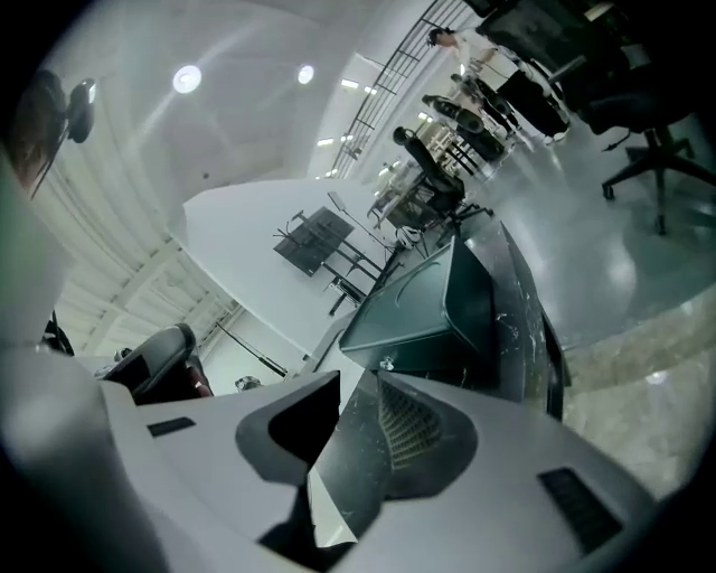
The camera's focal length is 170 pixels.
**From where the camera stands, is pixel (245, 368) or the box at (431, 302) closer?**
The box at (431, 302)

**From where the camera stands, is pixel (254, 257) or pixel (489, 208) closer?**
Pixel (489, 208)

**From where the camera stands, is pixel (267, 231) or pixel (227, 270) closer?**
Pixel (227, 270)

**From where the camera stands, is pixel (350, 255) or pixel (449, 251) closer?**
Pixel (449, 251)

